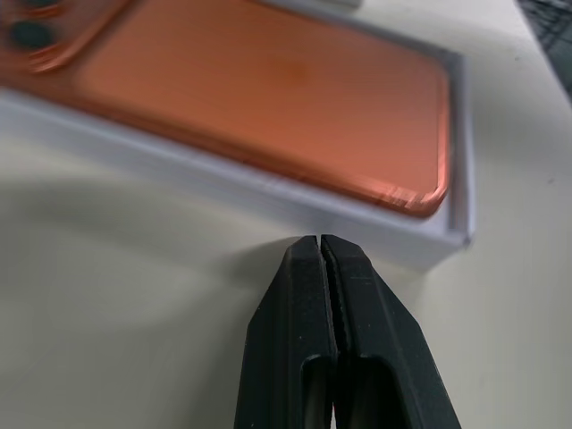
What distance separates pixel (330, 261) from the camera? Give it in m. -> Pixel (330, 261) sits about 0.078 m away.
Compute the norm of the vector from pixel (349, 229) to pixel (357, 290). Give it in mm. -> The distance is about 36 mm.
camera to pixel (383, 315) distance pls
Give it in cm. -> It's 6.3 cm away.
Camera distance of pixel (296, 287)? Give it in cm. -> 6.9 cm from the camera.
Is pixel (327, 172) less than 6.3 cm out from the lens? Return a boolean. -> false
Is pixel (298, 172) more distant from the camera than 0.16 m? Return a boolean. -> false
